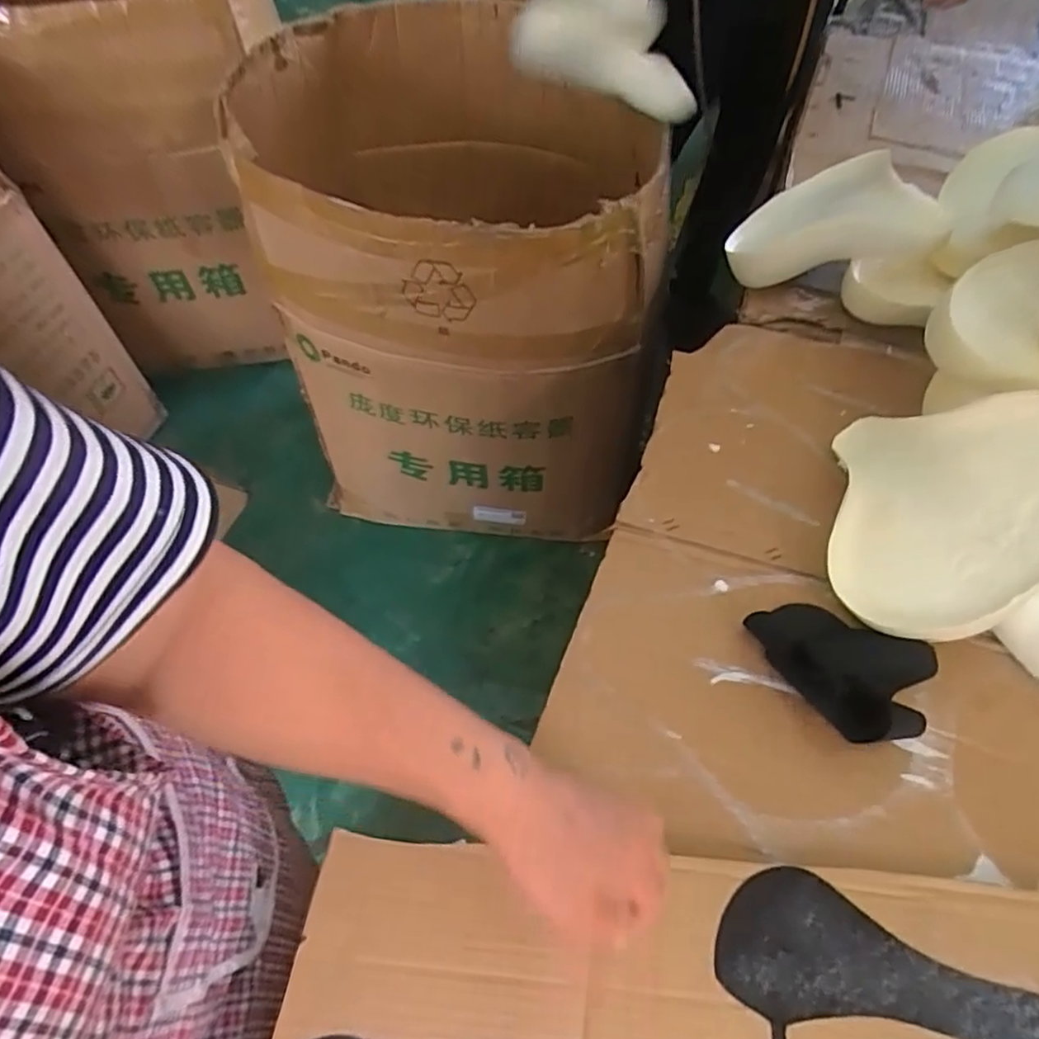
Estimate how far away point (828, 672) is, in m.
0.564
